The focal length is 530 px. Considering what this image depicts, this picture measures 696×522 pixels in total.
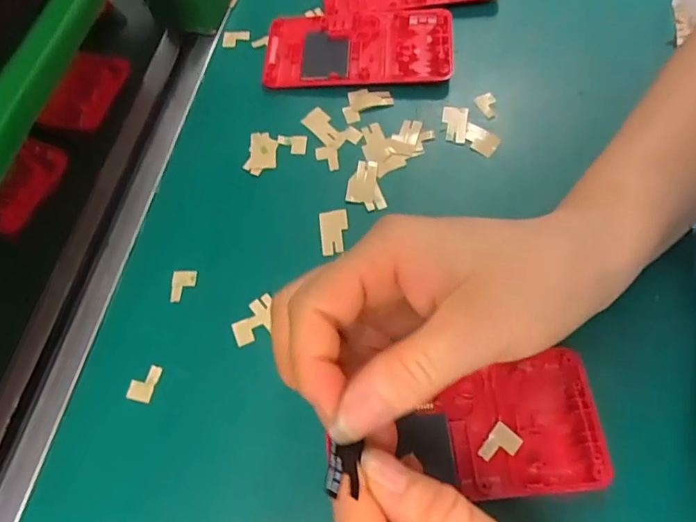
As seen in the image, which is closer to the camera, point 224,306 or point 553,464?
point 553,464

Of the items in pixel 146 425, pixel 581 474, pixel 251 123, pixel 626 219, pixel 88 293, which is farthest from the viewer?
pixel 251 123

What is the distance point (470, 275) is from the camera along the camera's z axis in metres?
0.171

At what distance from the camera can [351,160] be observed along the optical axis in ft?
1.053

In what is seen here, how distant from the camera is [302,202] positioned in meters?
0.313

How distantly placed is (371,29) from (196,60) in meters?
0.122

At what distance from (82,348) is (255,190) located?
127mm

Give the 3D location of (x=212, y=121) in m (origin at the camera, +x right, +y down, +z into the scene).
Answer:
(-0.084, -0.087, 0.332)

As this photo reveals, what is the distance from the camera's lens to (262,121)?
0.338 metres

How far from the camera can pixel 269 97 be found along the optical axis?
1.131 ft

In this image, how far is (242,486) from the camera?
0.250m

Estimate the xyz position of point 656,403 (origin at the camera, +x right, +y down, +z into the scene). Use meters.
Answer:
(0.169, 0.078, 0.292)

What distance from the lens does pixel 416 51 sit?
352 millimetres

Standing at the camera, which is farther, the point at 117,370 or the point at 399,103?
the point at 399,103

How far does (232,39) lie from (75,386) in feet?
0.811

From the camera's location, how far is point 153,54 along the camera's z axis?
15.00 inches

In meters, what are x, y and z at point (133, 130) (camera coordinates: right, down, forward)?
(-0.143, -0.087, 0.354)

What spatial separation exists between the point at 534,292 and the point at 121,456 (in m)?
0.207

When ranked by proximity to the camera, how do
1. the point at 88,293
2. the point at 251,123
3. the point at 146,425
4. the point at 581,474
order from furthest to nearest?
the point at 251,123, the point at 88,293, the point at 146,425, the point at 581,474

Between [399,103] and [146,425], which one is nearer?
[146,425]

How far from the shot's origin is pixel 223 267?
29.8 cm

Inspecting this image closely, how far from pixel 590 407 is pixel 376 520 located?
13.1 centimetres

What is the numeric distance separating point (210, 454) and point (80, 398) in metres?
0.073
